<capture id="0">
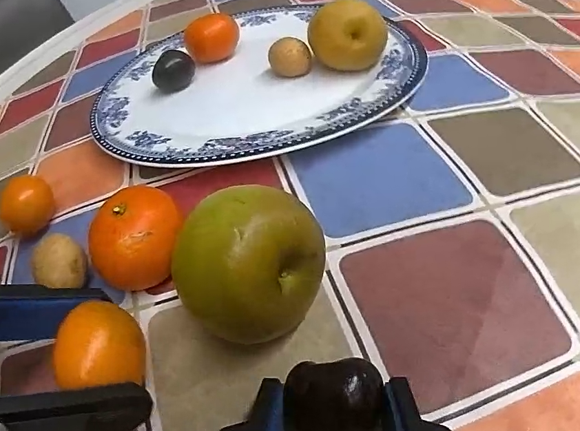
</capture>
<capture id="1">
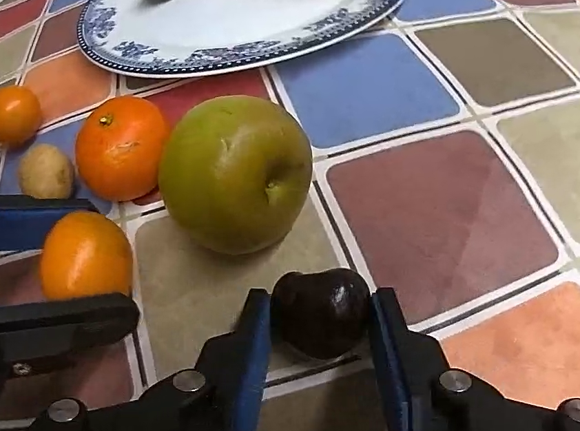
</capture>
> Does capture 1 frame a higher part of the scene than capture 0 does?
no
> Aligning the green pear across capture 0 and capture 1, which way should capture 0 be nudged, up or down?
up
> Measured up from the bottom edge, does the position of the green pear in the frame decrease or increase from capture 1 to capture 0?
decrease
